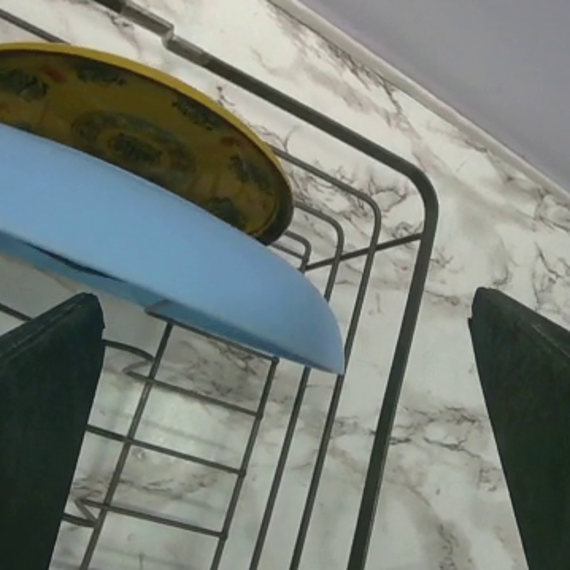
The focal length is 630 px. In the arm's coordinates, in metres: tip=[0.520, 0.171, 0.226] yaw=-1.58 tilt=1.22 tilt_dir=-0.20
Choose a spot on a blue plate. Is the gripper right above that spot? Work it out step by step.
Blue plate: at (43, 204)
Going straight down, the gripper lands at: (269, 312)
Offset right in the picture ≈ -0.055 m
Offset up in the picture ≈ 0.018 m
Picture right, in the arm's axes = (cos(yaw), sin(yaw)) = (cos(-1.58), sin(-1.58)) = (-0.009, -1.000)
Picture up, in the arm's axes = (-sin(yaw), cos(yaw)) = (1.000, -0.009)
Move = offset right × picture right + offset up × picture up = -0.055 × (-0.009, -1.000) + 0.018 × (1.000, -0.009) = (0.018, 0.055) m
Target = tip + move = (0.520, 0.171) + (0.018, 0.055) = (0.538, 0.226) m
Distance to move = √(0.018² + 0.055²) = 0.058 m
Lined up (within 0.02 m)? 0.058 ≥ 0.02, so no
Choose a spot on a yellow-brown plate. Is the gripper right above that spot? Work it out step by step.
Yellow-brown plate: at (113, 108)
Going straight down, the gripper lands at: (269, 312)
Offset right in the picture ≈ -0.031 m
Offset up in the picture ≈ 0.089 m
Picture right, in the arm's axes = (cos(yaw), sin(yaw)) = (cos(-1.58), sin(-1.58)) = (-0.009, -1.000)
Picture up, in the arm's axes = (-sin(yaw), cos(yaw)) = (1.000, -0.009)
Move = offset right × picture right + offset up × picture up = -0.031 × (-0.009, -1.000) + 0.089 × (1.000, -0.009) = (0.089, 0.030) m
Target = tip + move = (0.520, 0.171) + (0.089, 0.030) = (0.609, 0.201) m
Distance to move = √(0.089² + 0.030²) = 0.094 m
Lined up (within 0.02 m)? 0.094 ≥ 0.02, so no
